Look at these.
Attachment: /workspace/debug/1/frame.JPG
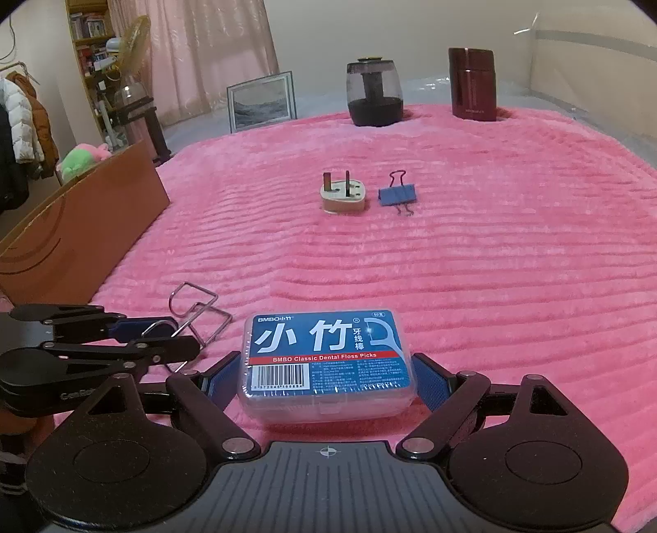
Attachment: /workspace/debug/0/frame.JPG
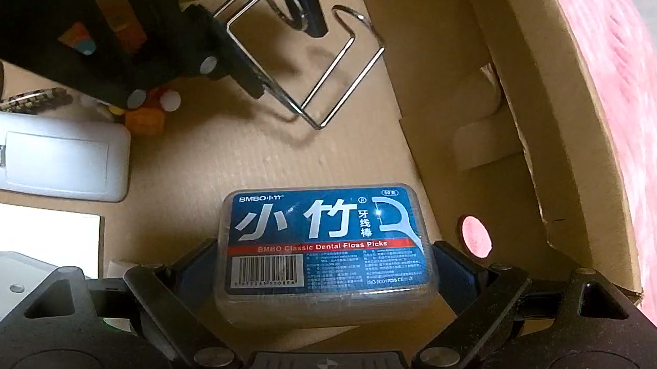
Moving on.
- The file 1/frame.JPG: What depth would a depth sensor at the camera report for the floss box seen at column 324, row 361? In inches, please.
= 4.9
